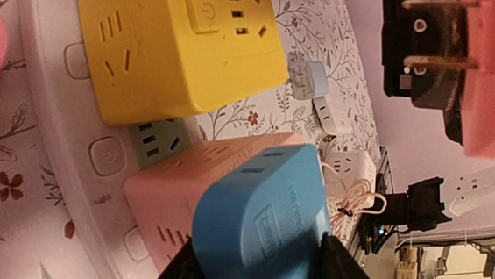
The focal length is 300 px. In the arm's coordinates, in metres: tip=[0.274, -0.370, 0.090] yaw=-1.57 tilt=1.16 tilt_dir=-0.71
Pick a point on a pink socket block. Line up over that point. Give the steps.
Pink socket block: at (163, 194)
Where the gripper would land: (262, 249)
Error right in the picture ≈ -0.021 m
Error up in the picture ≈ 0.019 m
Picture right, in the arm's axes = (cos(yaw), sin(yaw)) = (cos(-1.57), sin(-1.57)) = (0.001, -1.000)
Picture up, in the arm's axes = (-sin(yaw), cos(yaw)) = (1.000, 0.001)
Move = error right · picture right + error up · picture up = -0.021 · (0.001, -1.000) + 0.019 · (1.000, 0.001) = (0.019, 0.021) m
Goal = tip + move = (0.274, -0.370) + (0.019, 0.021) = (0.293, -0.349) m
Distance to move = √(0.019² + 0.021²) = 0.028 m
Lined up before moving (within 0.02 m)? 0.028 ≥ 0.02, so no
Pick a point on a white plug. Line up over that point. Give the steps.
White plug: at (307, 75)
Where the gripper would land: (262, 249)
Error right in the picture ≈ 0.178 m
Error up in the picture ≈ 0.142 m
Picture right, in the arm's axes = (cos(yaw), sin(yaw)) = (cos(-1.57), sin(-1.57)) = (0.001, -1.000)
Picture up, in the arm's axes = (-sin(yaw), cos(yaw)) = (1.000, 0.001)
Move = error right · picture right + error up · picture up = 0.178 · (0.001, -1.000) + 0.142 · (1.000, 0.001) = (0.142, -0.178) m
Goal = tip + move = (0.274, -0.370) + (0.142, -0.178) = (0.416, -0.548) m
Distance to move = √(0.142² + (-0.178)²) = 0.228 m
Lined up before moving (within 0.02 m)? 0.228 ≥ 0.02, so no
